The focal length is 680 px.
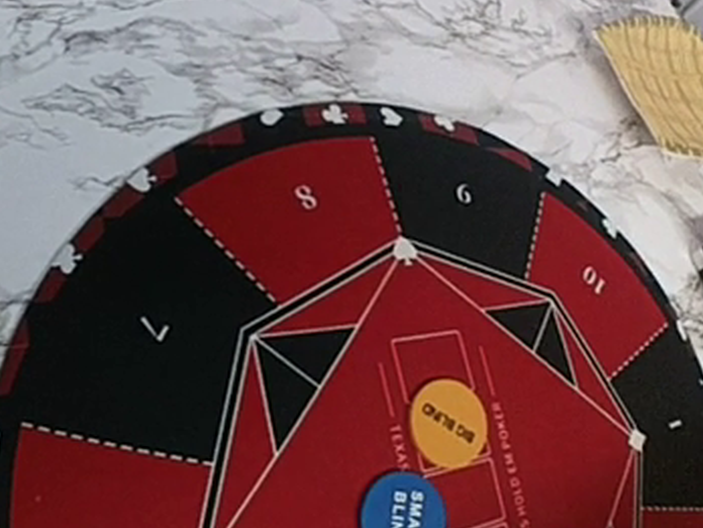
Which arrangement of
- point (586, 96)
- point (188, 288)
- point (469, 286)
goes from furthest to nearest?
point (586, 96), point (469, 286), point (188, 288)

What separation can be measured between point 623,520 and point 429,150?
26.7 cm

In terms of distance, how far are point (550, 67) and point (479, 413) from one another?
311 millimetres

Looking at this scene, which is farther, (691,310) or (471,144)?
(691,310)

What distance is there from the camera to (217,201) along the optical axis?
35.5cm

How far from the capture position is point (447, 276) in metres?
0.401

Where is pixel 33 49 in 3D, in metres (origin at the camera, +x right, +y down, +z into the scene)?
(-0.178, -0.121, 0.343)

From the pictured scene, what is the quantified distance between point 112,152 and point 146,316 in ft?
0.305

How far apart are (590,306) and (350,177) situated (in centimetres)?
18.8

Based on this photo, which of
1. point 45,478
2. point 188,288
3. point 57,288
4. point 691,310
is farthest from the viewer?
point 691,310

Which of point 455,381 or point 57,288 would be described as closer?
point 57,288

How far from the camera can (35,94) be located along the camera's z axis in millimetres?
334

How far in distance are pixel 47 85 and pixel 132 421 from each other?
7.42 inches

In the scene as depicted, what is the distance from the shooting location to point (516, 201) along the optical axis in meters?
0.452

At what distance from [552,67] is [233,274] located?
34.7cm

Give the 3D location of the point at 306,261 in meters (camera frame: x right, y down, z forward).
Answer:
(-0.024, -0.001, 0.364)

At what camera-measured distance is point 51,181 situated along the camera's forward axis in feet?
1.050

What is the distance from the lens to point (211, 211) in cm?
35.1

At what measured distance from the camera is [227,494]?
0.298 metres

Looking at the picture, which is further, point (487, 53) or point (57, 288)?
point (487, 53)

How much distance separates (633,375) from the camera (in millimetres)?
439

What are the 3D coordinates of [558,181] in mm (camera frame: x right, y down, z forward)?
(151, -58, 481)

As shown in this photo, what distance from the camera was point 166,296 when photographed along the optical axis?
32.2 cm
